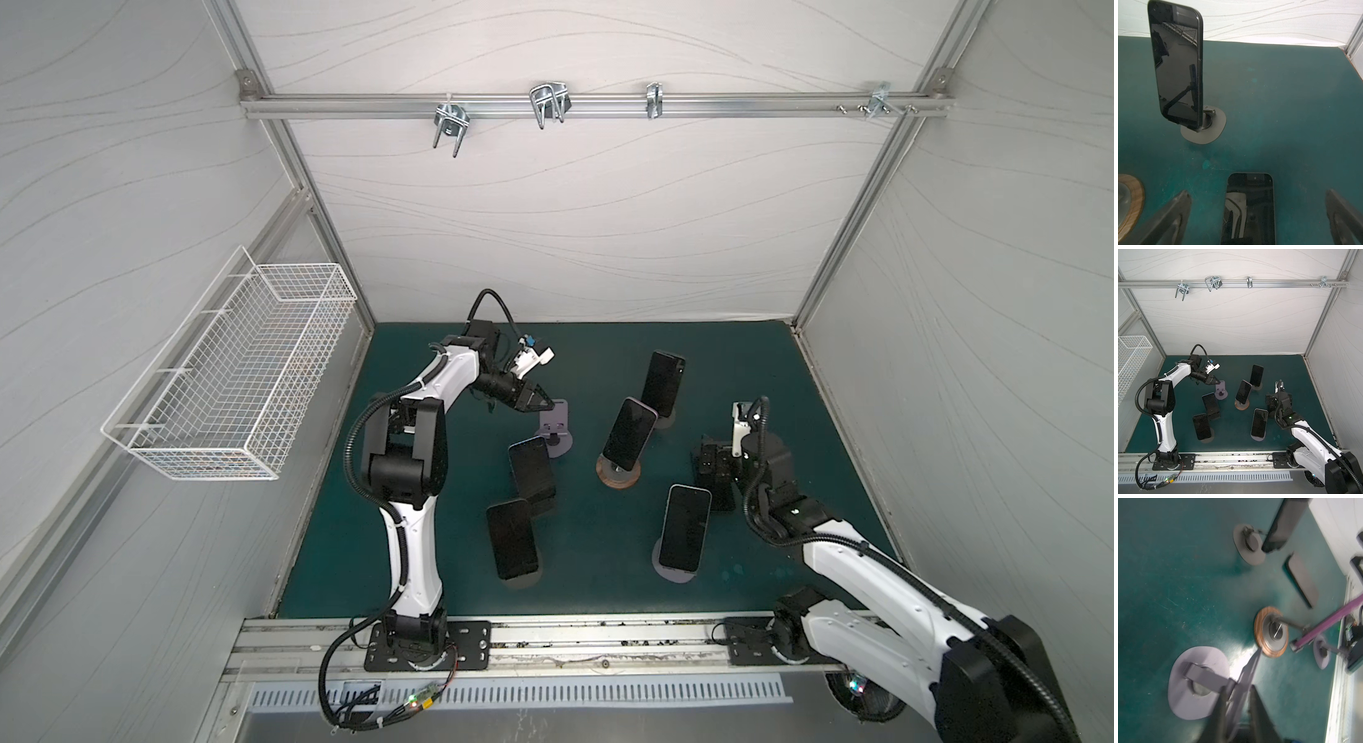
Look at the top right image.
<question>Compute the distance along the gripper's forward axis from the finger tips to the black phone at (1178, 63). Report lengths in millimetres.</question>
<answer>128 millimetres</answer>
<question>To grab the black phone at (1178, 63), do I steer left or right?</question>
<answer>left</answer>
